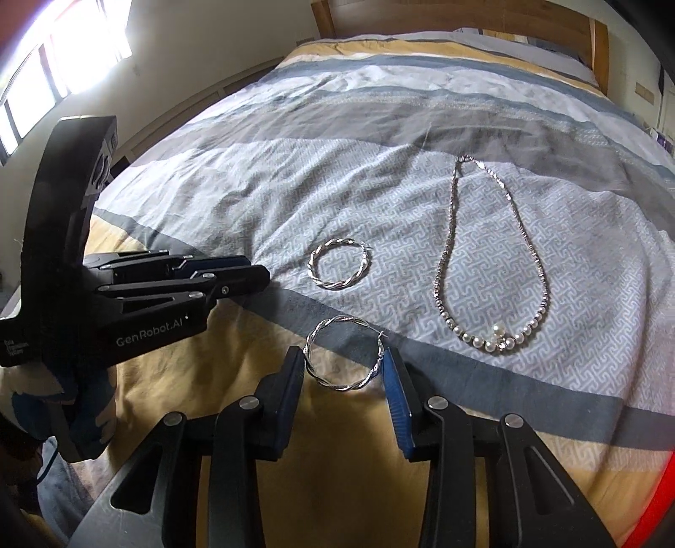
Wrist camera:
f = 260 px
- Depth-wise, pixel (393, 183) or pixel (482, 296): which comes first?
Options: pixel (393, 183) | pixel (482, 296)
- pixel (482, 296)
- Depth-wise, pixel (446, 74) or pixel (163, 308): which comes first?
Options: pixel (163, 308) | pixel (446, 74)
- pixel (163, 308)
- Depth-wise, pixel (538, 417) or pixel (386, 167): which comes first?
Options: pixel (386, 167) | pixel (538, 417)
- pixel (538, 417)
- What distance is pixel (275, 329) from the camera at?
Options: 5.8 in | 9.1 in
- 5.8 in
- What's the as-the-crow-flies distance from pixel (393, 183) to pixel (446, 74)?
Options: 40.5 in | 20.7 in
- 20.7 in
